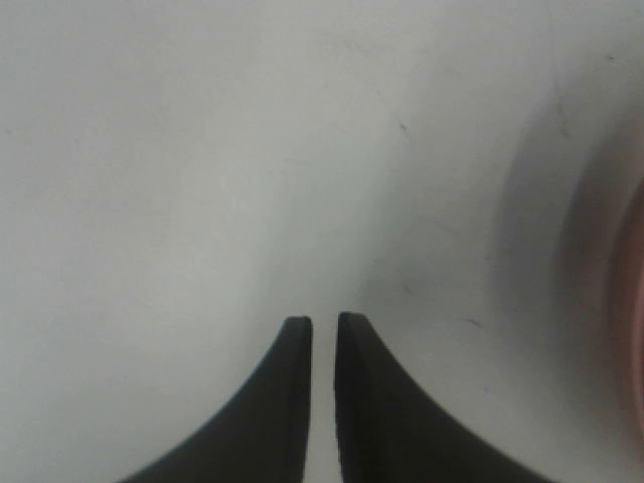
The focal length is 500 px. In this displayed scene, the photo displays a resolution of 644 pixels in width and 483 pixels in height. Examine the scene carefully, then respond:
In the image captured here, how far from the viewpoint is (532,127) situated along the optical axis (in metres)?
0.191

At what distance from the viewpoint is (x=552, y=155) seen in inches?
7.50

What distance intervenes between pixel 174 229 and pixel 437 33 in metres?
0.128

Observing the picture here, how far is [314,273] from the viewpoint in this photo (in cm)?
19.9

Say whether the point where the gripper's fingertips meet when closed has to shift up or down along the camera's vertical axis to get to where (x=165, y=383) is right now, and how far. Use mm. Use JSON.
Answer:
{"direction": "down", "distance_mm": 34}

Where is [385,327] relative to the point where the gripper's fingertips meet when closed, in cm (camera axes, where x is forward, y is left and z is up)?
(7.8, -2.5, -1.0)

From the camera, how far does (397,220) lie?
19.6cm

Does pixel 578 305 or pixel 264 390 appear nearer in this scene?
pixel 264 390

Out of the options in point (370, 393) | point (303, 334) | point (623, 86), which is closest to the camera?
point (370, 393)

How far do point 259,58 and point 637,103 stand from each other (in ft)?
0.468

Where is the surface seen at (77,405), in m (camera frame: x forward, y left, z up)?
(0.209, 0.100, -0.075)

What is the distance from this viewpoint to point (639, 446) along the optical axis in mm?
194

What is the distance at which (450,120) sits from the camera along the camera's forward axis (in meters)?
0.193

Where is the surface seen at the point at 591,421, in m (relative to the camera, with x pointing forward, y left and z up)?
(0.194, -0.103, -0.076)

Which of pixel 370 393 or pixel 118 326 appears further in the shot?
pixel 118 326

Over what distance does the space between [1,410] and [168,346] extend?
77mm

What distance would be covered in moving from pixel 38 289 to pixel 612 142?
0.761 ft

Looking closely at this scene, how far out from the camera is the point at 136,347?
20.6 centimetres

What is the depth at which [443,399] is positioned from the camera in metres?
0.198

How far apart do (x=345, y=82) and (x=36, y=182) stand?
131mm

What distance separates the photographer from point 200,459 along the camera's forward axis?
0.064m

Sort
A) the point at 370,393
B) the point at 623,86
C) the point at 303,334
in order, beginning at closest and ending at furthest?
the point at 370,393 → the point at 303,334 → the point at 623,86

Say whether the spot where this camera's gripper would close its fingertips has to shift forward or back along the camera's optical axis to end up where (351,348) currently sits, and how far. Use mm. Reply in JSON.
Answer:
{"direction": "back", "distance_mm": 22}

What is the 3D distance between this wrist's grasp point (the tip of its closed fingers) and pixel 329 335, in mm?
81

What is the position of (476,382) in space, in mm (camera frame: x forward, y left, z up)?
(197, -60, -62)

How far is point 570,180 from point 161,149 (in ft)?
0.519
